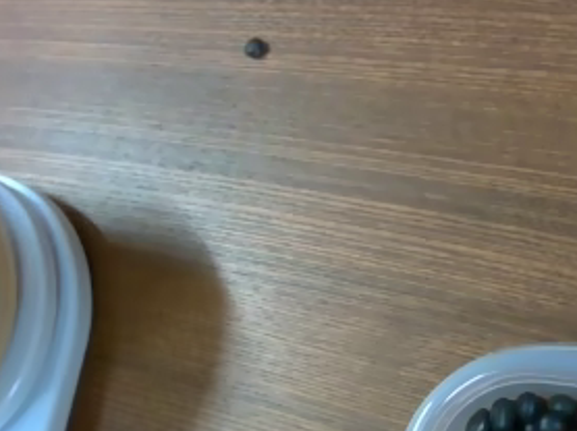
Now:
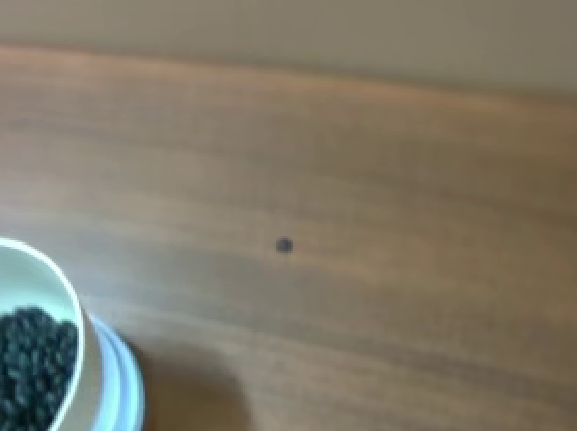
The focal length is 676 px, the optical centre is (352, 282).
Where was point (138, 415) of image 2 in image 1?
[81, 304]
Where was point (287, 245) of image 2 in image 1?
[261, 47]
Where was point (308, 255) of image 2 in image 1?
[289, 59]
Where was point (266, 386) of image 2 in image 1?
[244, 252]
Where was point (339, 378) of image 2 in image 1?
[341, 234]
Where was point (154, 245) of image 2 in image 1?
[91, 70]
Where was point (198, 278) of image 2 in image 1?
[148, 110]
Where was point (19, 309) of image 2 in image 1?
out of view
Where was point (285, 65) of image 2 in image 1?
out of view
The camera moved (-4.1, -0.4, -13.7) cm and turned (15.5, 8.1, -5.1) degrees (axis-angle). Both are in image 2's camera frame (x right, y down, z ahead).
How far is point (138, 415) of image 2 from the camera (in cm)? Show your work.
Match in image 1: (81, 304)
Lens distortion: small
Corrected for the turn = (81, 304) rotated by (-15.5, -8.1, 5.1) degrees = (-63, 470)
Disparity in x = -63 − 138 = -201 px
Pixels from centre = -63 − 352 = -415 px
Depth = (focal length × move right − pixels from centre × move ahead) / disparity = (676 × (-4.1) − (-415) × (-13.7)) / (-201) = (-2771.6 − 5685.5) / (-201) = -8457.1 / (-201) = 42.1 cm
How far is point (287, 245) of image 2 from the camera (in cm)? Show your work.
Match in image 1: (261, 47)
Lens distortion: small
Corrected for the turn = (261, 47) rotated by (-15.5, -8.1, 5.1) degrees = (182, 224)
Disparity in x = 182 − 287 = -105 px
Pixels from centre = 182 − 352 = -170 px
Depth = (focal length × move right − pixels from centre × move ahead) / disparity = (676 × (-4.1) − (-170) × (-13.7)) / (-105) = (-2771.6 − 2329) / (-105) = -5100.6 / (-105) = 48.6 cm
